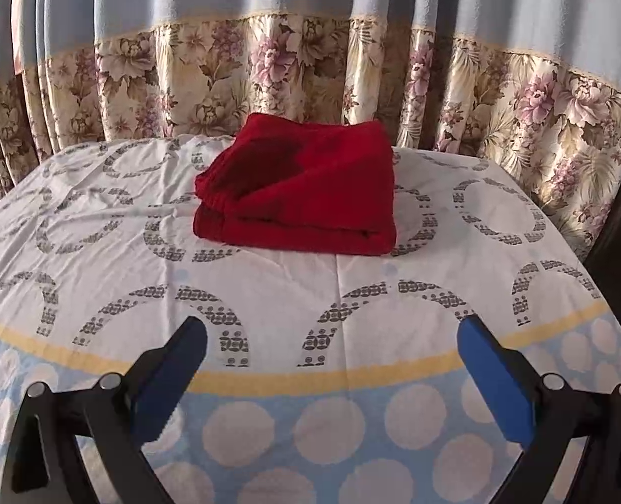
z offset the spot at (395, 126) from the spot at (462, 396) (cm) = 54.1
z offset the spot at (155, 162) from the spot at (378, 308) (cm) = 21.0
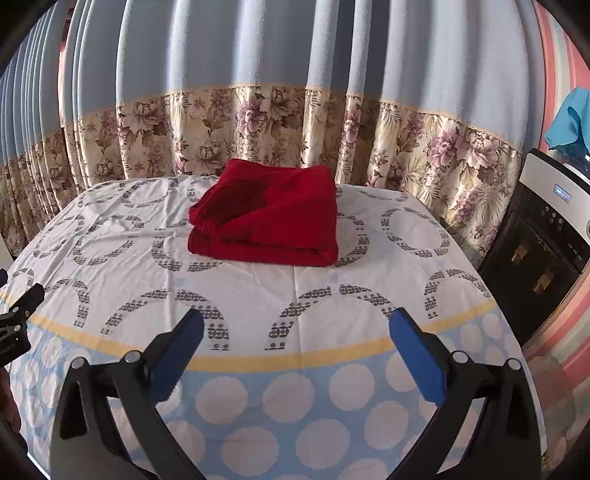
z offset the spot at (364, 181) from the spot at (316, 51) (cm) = 30.2
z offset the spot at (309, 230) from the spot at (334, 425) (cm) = 16.4
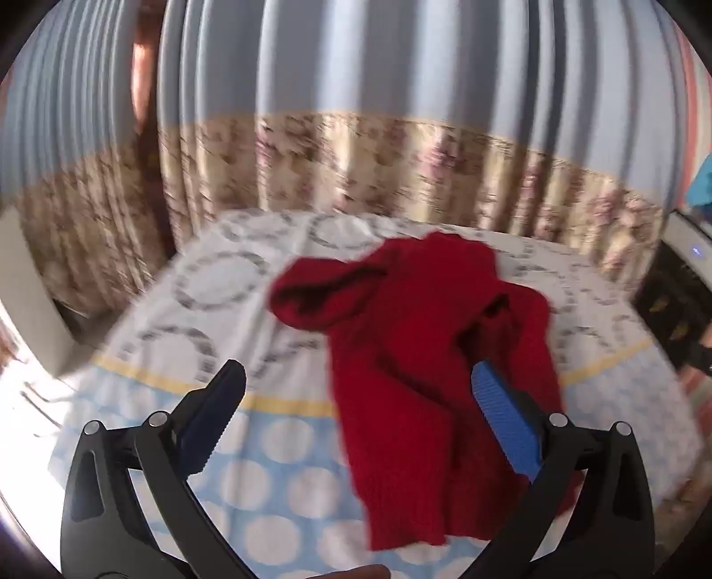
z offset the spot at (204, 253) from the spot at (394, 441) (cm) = 30.6
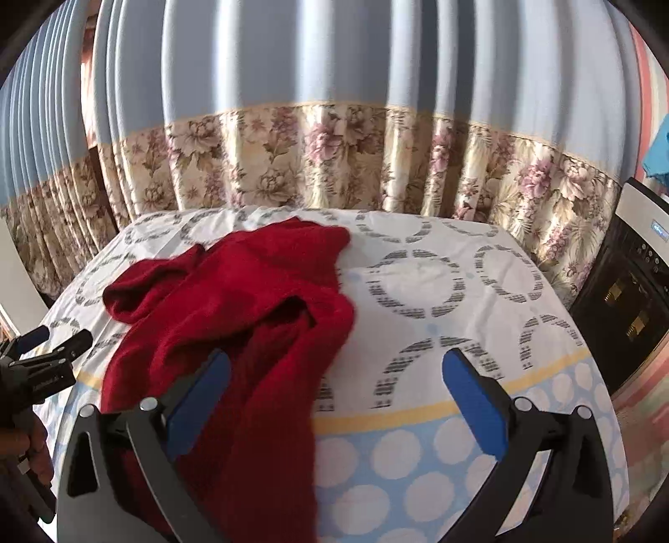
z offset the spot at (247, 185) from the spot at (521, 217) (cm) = 14.2
